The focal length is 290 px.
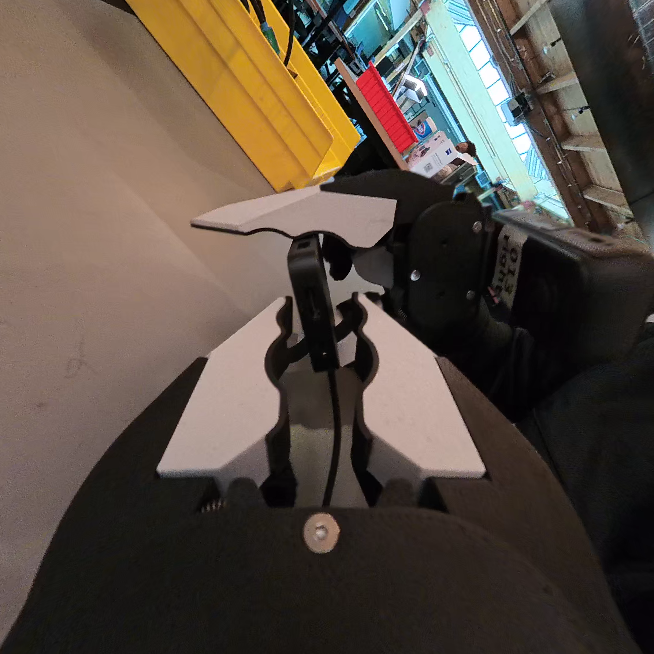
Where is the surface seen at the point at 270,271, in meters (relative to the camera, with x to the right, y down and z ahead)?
(-0.058, -0.057, 0.303)

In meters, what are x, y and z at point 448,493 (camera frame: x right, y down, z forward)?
(0.024, 0.033, 0.059)

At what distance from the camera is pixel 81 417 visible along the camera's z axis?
0.441 feet

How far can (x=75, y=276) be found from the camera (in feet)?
0.523

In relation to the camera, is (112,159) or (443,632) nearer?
(443,632)

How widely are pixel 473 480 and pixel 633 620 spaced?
0.690ft

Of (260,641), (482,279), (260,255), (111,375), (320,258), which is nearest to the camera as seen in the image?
(260,641)

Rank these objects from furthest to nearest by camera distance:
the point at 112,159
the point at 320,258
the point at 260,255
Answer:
the point at 260,255 → the point at 112,159 → the point at 320,258

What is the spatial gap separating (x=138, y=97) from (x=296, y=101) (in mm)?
156

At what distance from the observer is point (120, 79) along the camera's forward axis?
262mm

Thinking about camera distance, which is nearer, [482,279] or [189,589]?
[189,589]

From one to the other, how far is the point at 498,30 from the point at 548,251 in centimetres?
740.6

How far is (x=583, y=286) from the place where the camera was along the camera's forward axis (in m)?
0.100

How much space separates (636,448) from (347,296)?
0.311 meters

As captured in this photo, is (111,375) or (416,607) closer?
(416,607)

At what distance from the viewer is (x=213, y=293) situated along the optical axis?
230 mm

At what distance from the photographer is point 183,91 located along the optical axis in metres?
0.333

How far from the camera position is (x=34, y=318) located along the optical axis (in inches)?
5.43

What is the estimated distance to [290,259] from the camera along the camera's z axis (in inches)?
4.83

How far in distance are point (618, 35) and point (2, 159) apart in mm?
4696

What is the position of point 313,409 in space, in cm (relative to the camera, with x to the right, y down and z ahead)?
(-1.2, 7.2, 25.7)

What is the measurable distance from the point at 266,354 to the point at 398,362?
0.137 ft

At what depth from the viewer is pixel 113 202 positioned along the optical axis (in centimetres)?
19.9
